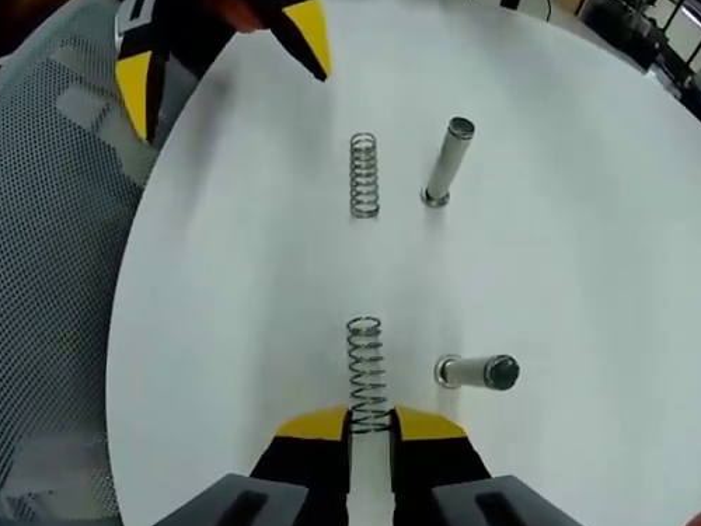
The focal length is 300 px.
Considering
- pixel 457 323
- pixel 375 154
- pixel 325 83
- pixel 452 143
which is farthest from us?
pixel 325 83

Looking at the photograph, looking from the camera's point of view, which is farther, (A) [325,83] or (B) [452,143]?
(A) [325,83]

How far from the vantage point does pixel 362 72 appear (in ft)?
0.69

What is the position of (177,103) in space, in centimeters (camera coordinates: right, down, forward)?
(-16.6, -15.5, 22.0)

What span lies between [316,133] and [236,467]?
202 mm

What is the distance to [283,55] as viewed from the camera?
0.23 meters

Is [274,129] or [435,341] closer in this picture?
[435,341]

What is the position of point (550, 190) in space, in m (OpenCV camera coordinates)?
(0.137, -0.053, 0.168)

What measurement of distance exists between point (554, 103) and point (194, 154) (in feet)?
1.04

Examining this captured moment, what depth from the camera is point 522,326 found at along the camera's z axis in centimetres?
13.6

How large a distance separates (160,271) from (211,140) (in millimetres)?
101

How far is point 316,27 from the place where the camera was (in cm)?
11.7

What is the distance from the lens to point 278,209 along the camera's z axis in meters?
0.16

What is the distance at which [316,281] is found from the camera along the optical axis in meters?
0.15

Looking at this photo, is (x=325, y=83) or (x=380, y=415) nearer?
(x=380, y=415)

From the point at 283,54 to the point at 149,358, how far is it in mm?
275

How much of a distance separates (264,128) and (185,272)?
4.39 inches

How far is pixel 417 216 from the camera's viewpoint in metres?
0.16

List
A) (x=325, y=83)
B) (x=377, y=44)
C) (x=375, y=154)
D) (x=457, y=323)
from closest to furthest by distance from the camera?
(x=457, y=323) < (x=375, y=154) < (x=325, y=83) < (x=377, y=44)

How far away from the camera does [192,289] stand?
148 millimetres

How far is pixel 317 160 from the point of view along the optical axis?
176 mm

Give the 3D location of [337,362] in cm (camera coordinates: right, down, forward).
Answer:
(-0.6, 4.6, 13.3)

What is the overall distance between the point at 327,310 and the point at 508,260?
0.10 metres
